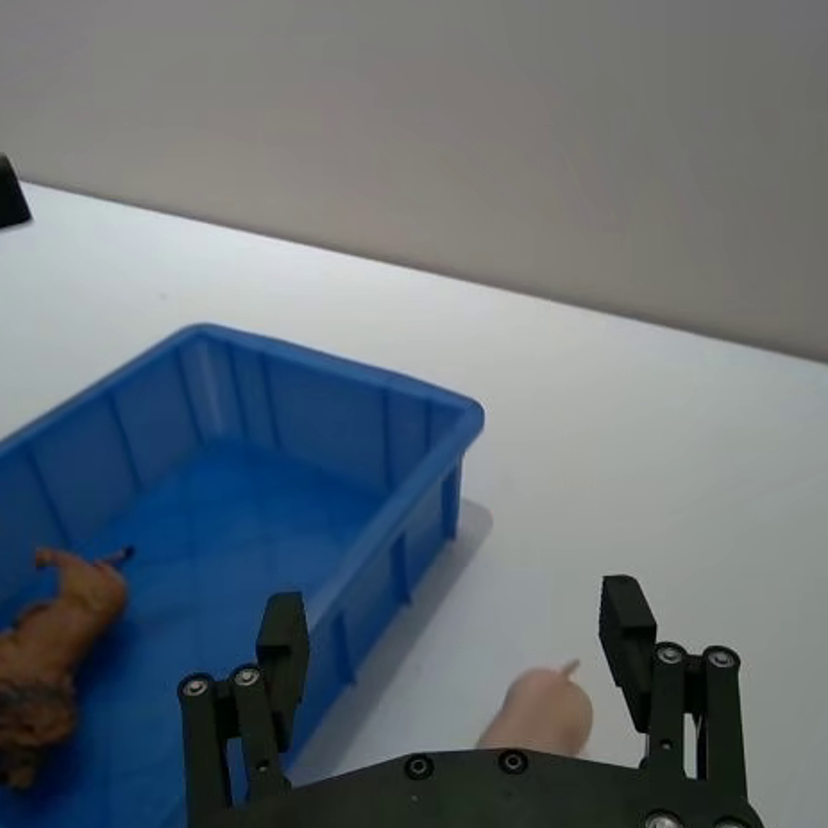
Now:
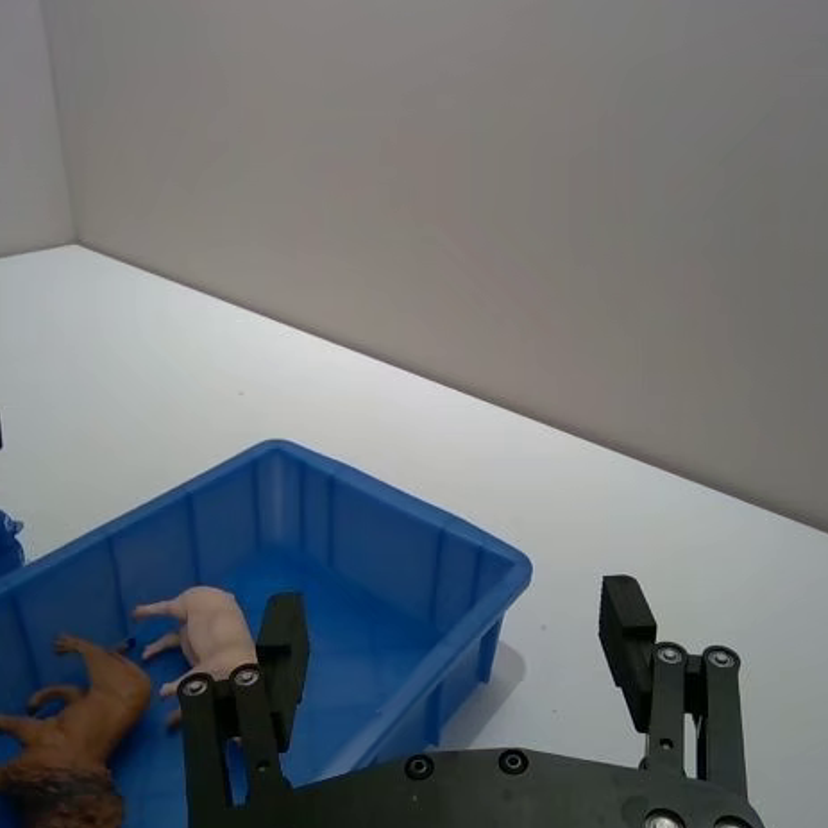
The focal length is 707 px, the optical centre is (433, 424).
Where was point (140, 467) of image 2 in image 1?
[65, 384]
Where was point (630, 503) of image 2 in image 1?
[584, 352]
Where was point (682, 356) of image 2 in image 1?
[621, 191]
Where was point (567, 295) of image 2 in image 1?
[495, 143]
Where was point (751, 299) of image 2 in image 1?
[687, 115]
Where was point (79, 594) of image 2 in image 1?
[3, 506]
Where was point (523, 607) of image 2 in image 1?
[483, 463]
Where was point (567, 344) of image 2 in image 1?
[501, 197]
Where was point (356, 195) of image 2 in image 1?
[255, 65]
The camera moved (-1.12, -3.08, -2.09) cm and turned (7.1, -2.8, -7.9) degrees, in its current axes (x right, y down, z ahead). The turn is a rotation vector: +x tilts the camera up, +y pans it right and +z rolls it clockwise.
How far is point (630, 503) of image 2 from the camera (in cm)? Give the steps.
In image 1: (584, 352)
Lens distortion: small
Corrected for the turn = (584, 352) rotated by (-7.1, 2.8, 7.9) degrees = (622, 463)
Shift in y = 463 − 503 = -40 px
Pixels from centre = 463 − 424 = 39 px
Depth = (focal length × move down − pixels from centre × move ahead) ÷ shift = (707 × (-3.08) − 39 × (-2.09)) ÷ (-40) = (-2177.56 − (-81.51)) ÷ (-40) = -2096.05 ÷ (-40) = 52.4 cm
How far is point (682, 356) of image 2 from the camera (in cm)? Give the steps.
In image 1: (621, 191)
Lens distortion: small
Corrected for the turn = (621, 191) rotated by (-7.1, 2.8, 7.9) degrees = (676, 311)
Shift in y = 311 − 356 = -45 px
Pixels from centre = 311 − 424 = -113 px
Depth = (focal length × move down − pixels from centre × move ahead) ÷ shift = (707 × (-3.08) − (-113) × (-2.09)) ÷ (-45) = (-2177.56 − 236.17) ÷ (-45) = -2413.73 ÷ (-45) = 53.6 cm
